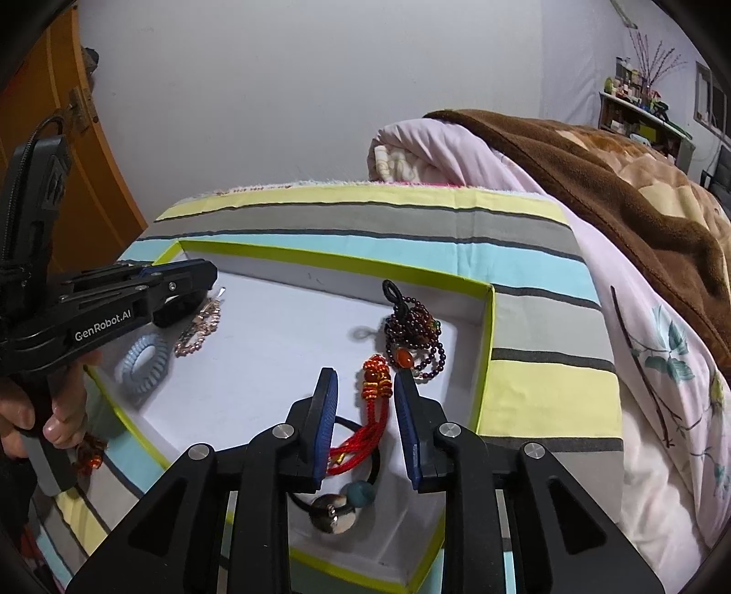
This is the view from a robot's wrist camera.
[request] What's the depth to the spot at pixel (x=238, y=148)? Use inches.
[reply] 38.7
[request] From this vantage point, how far off is the spot at pixel (x=166, y=347)? Use inches.
[reply] 7.0
[request] Say how much deeper the spot at pixel (x=204, y=371) sits than the spot at pixel (x=363, y=539). Use inches.
[reply] 2.8
[request] Check whether the distance from the camera to the spot at pixel (x=443, y=331) is below 4 in. True or false?
[reply] false
[request] Is the spot at pixel (x=424, y=323) less than 4 in out from the lens? True or false?
[reply] false
[request] Camera-to-spot at pixel (x=250, y=368) range? Use inches.
[reply] 6.5
[request] Distance from the spot at pixel (x=204, y=371) to the spot at pixel (x=250, y=368)? Use inches.
[reply] 1.5
[request] For the log: distance between the spot at pixel (x=238, y=148) and the spot at pixel (x=424, y=323)? Use inches.
[reply] 48.1
